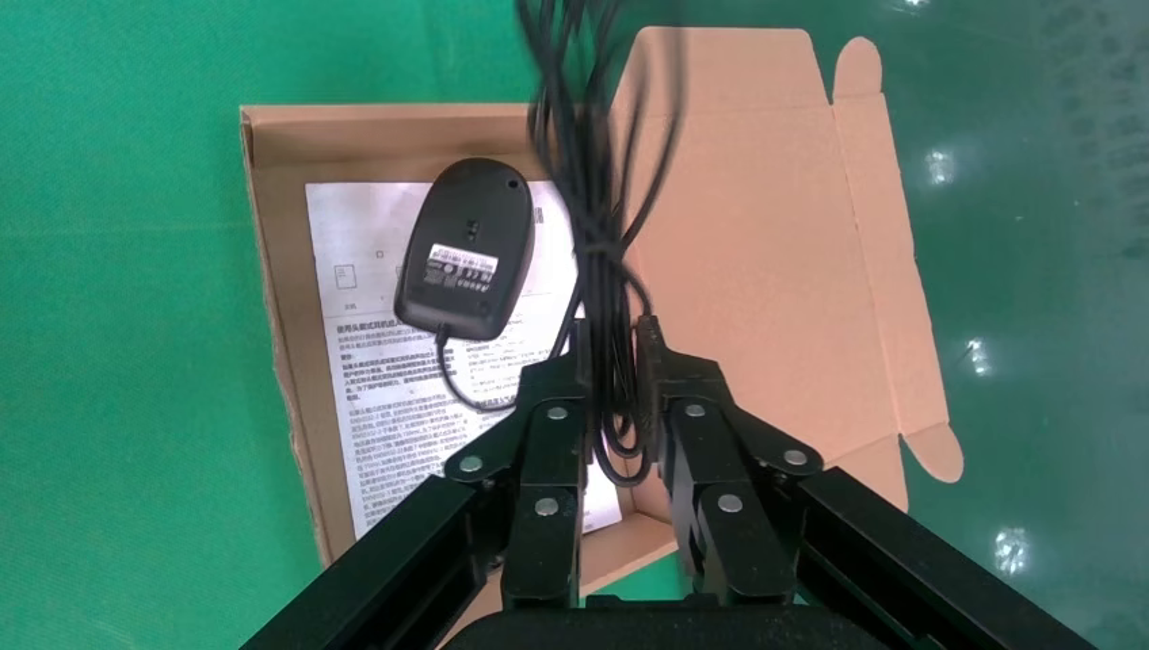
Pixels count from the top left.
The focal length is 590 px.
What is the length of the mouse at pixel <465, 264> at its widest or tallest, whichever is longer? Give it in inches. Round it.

4 in or so.

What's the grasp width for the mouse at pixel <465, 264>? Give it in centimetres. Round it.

6 cm

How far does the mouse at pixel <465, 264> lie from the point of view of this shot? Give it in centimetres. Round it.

29 cm, roughly.

